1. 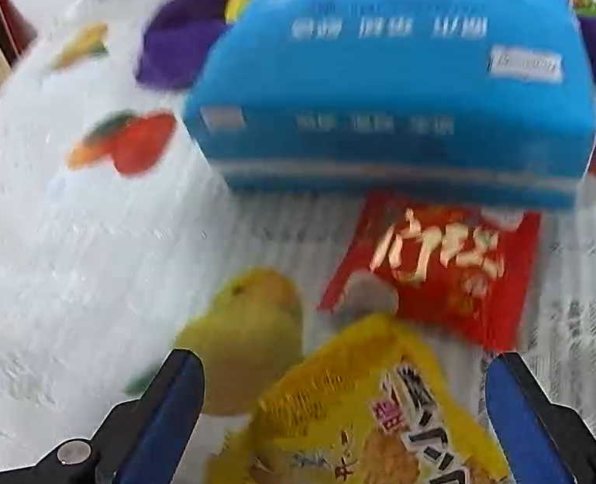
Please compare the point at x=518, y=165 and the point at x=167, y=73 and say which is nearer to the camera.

the point at x=518, y=165

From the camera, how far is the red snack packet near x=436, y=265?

approx. 15 centimetres

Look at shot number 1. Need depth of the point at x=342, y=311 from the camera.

approx. 17 centimetres

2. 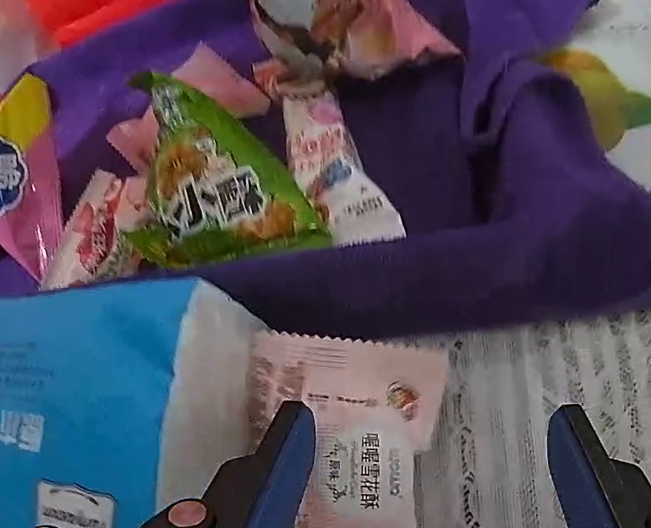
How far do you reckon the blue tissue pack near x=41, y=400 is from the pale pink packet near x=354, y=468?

approx. 8 centimetres

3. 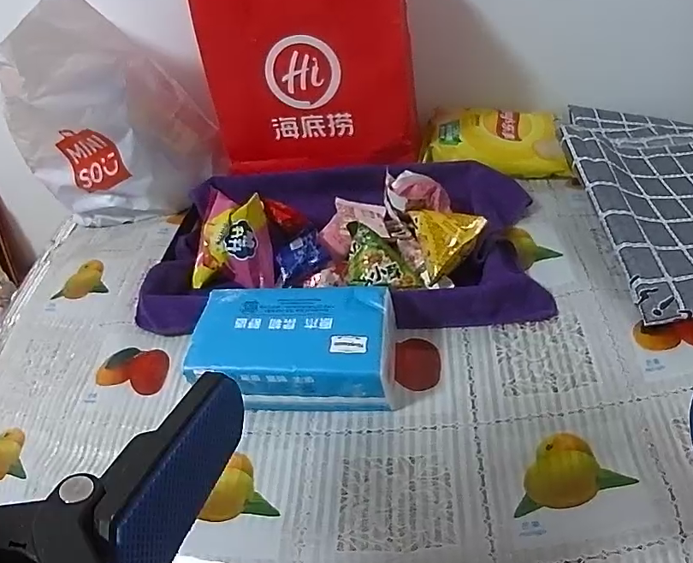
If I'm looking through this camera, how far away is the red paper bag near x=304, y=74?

approx. 53 centimetres

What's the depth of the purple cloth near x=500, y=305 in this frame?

approx. 43 centimetres

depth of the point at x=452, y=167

approx. 57 centimetres

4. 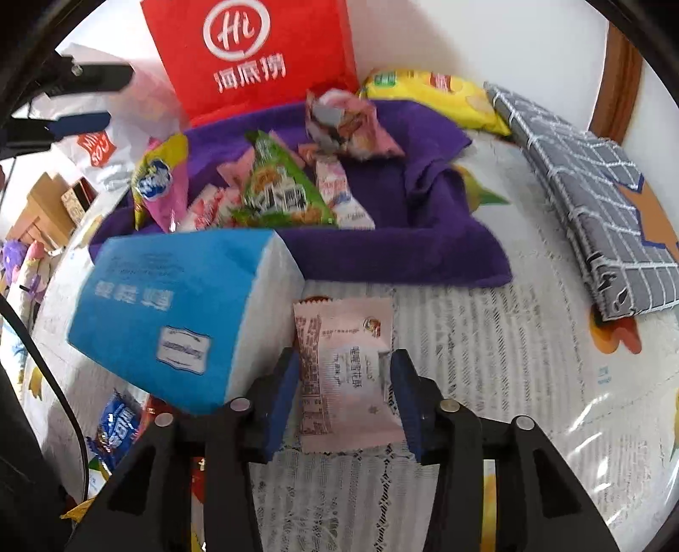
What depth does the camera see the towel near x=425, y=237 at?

approx. 13 centimetres

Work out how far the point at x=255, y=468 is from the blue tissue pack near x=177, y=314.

approx. 9 centimetres

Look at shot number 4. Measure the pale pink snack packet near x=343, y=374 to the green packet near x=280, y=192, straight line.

approx. 10 centimetres

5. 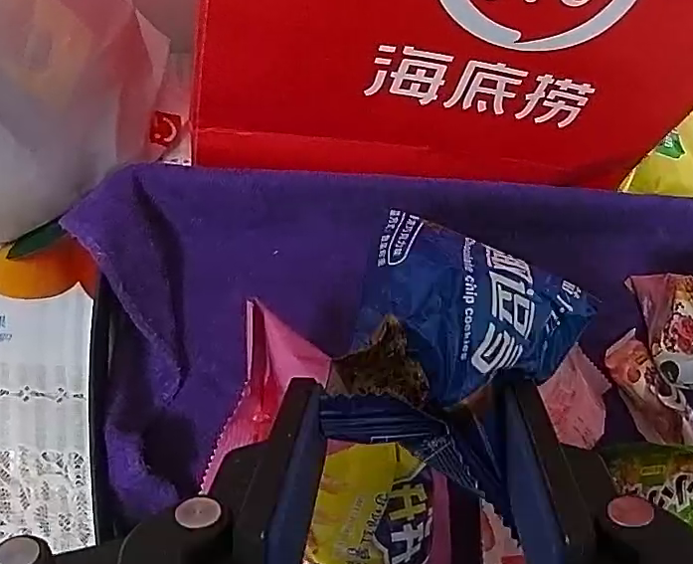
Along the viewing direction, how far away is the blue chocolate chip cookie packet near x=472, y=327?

approx. 11 centimetres

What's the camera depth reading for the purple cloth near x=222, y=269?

approx. 26 centimetres

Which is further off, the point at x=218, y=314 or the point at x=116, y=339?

the point at x=218, y=314

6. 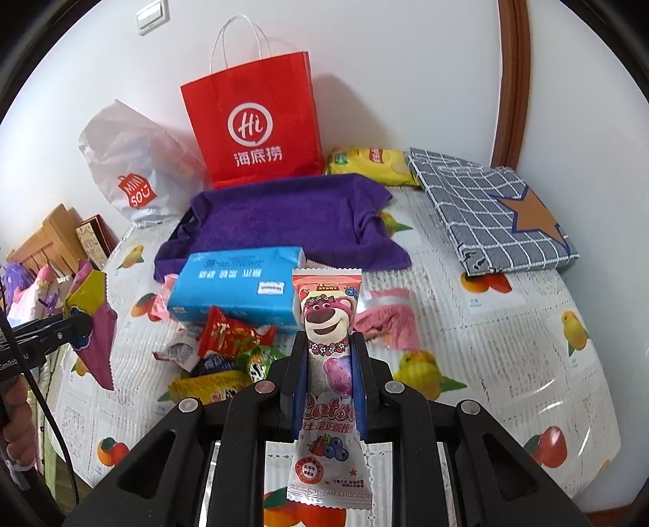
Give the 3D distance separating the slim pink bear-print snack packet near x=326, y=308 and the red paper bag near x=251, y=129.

approx. 39 centimetres

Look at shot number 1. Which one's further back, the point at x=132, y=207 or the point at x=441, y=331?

the point at x=132, y=207

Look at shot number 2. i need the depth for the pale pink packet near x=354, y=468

approx. 12 centimetres

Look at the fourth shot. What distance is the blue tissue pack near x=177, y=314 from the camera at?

approx. 9 centimetres

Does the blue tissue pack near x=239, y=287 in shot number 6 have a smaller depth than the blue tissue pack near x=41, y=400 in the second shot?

nope

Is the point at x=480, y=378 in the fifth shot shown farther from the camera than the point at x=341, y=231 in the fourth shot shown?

nope

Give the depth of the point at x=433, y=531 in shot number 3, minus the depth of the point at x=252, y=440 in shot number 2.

18 centimetres

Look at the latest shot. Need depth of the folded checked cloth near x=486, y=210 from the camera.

approx. 36 centimetres

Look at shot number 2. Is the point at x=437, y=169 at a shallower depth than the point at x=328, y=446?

nope

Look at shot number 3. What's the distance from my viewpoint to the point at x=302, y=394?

approx. 38 centimetres

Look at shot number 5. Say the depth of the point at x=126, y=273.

approx. 22 centimetres

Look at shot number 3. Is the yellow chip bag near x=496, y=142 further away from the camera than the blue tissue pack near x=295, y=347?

yep

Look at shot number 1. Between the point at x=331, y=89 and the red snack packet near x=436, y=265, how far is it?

approx. 7 centimetres

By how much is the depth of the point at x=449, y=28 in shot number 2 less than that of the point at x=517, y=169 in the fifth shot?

5 centimetres

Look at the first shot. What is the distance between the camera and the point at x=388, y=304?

approx. 16 centimetres

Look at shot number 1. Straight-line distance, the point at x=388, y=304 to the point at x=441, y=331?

approx. 2 centimetres

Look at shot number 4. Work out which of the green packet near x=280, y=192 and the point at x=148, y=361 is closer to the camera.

the point at x=148, y=361

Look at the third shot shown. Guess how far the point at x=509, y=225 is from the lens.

approx. 52 centimetres

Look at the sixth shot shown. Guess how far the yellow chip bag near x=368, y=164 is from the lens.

approx. 45 centimetres

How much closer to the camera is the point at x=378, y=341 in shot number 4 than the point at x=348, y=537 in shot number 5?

5 centimetres

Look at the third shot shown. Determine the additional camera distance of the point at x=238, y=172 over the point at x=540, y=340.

approx. 21 centimetres

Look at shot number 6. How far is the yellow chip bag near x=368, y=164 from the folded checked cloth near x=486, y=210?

approx. 24 centimetres

